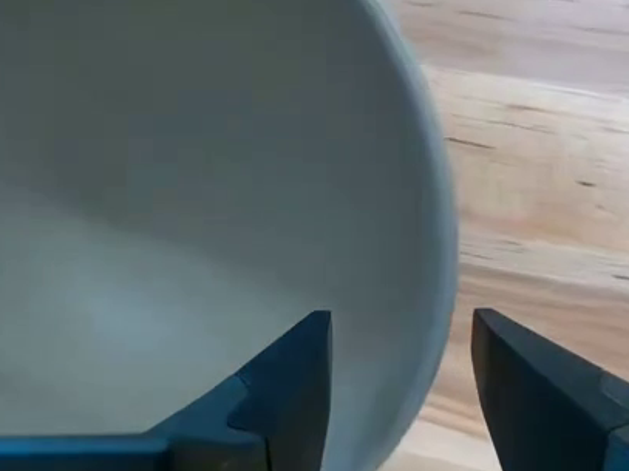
gripper advance to level with the grey bowl @ (136,136): 6.5 centimeters
side offset from the fingertips to the grey bowl @ (136,136): left by 8.2 centimeters
Image up/down needed from the gripper's centerline for the grey bowl @ (136,136): up
